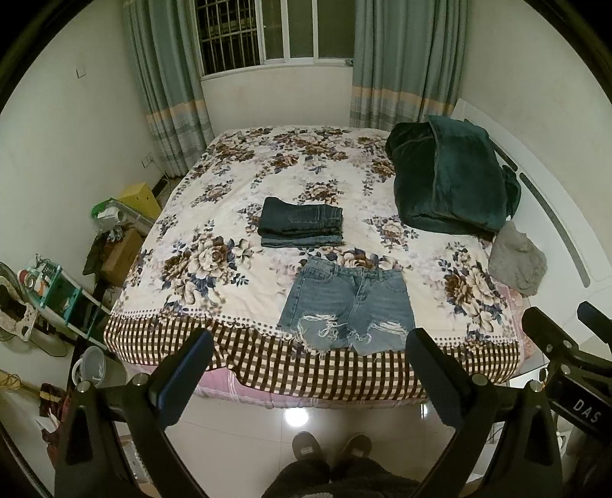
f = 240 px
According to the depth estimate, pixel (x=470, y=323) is 0.745 m from the camera.
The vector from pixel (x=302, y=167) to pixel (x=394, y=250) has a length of 0.744 m.
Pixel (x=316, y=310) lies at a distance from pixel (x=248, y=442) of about 0.831 m.
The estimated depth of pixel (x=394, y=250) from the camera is 0.960 m.
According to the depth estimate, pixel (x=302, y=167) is 1.322 m from the camera.
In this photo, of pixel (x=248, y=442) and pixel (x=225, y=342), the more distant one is pixel (x=248, y=442).
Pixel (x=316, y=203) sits 1.131 m from the camera.
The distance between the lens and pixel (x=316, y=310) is 0.798 m.
